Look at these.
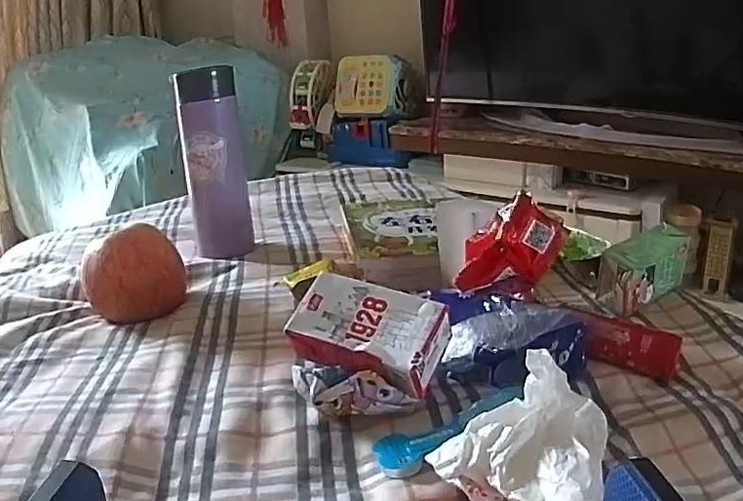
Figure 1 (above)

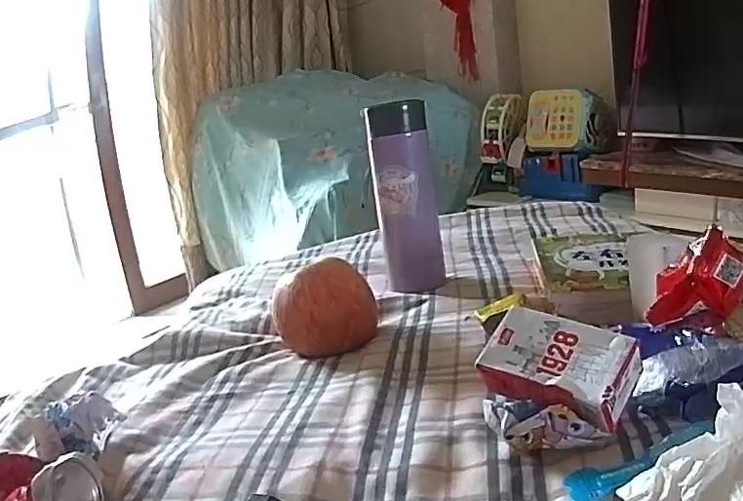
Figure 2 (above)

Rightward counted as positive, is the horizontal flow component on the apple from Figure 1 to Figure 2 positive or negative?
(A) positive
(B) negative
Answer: (A)
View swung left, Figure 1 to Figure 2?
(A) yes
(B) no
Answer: (A)
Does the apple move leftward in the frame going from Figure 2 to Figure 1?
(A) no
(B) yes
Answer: (B)
